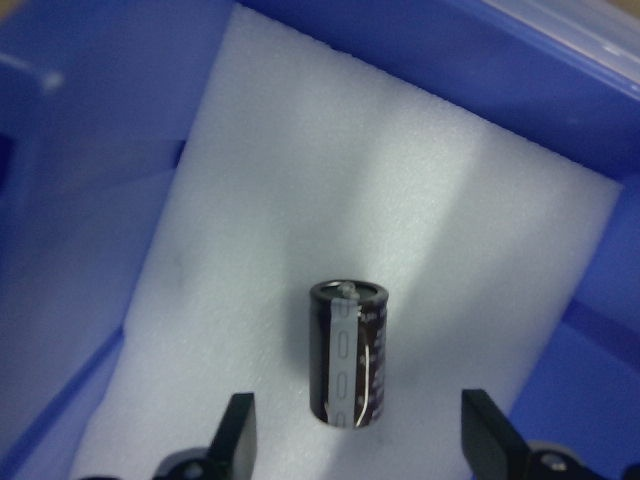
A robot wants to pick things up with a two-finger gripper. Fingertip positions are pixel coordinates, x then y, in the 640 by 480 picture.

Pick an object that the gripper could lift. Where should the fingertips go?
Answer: [[285, 344], [402, 340]]

